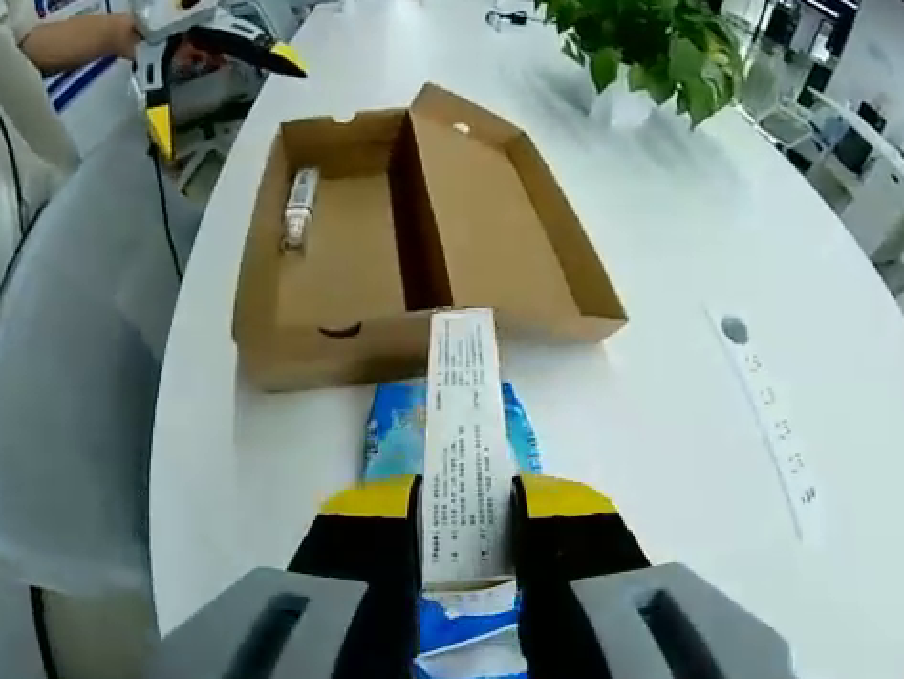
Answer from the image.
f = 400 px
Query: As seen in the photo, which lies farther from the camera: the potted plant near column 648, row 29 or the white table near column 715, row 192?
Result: The white table.
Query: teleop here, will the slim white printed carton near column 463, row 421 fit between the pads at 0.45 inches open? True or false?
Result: False.
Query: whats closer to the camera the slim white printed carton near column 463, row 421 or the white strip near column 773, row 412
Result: The slim white printed carton.
